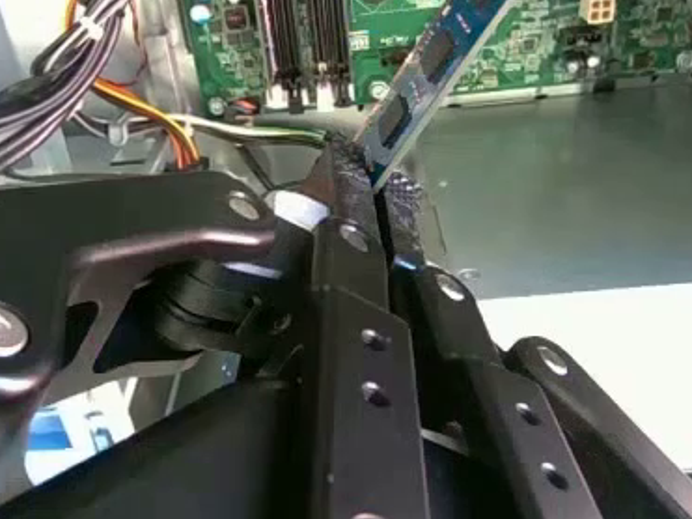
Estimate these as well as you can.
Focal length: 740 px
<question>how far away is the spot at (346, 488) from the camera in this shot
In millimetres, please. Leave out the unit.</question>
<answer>69</answer>
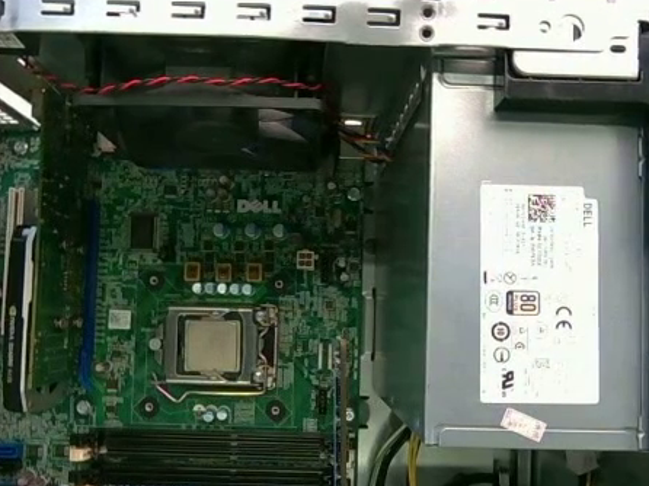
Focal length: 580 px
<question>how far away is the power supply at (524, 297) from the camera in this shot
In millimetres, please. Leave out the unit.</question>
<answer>207</answer>
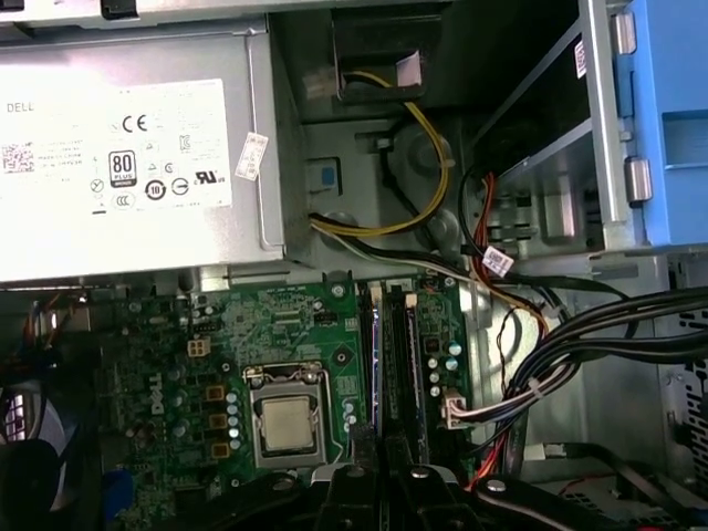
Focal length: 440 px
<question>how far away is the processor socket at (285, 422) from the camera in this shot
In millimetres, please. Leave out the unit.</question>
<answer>277</answer>
